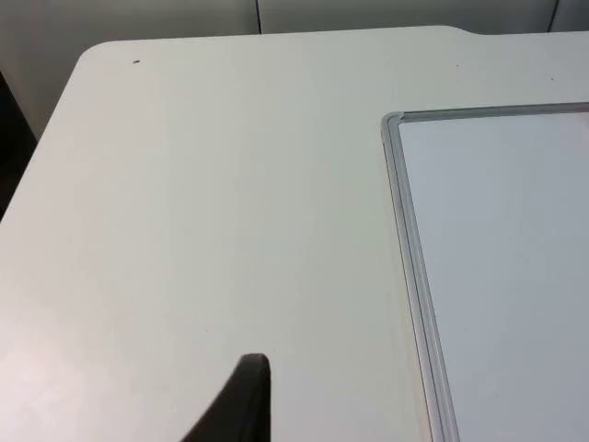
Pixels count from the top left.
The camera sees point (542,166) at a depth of 21.7 inches.
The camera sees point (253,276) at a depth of 19.0 inches.
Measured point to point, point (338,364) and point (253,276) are 4.3 inches apart.
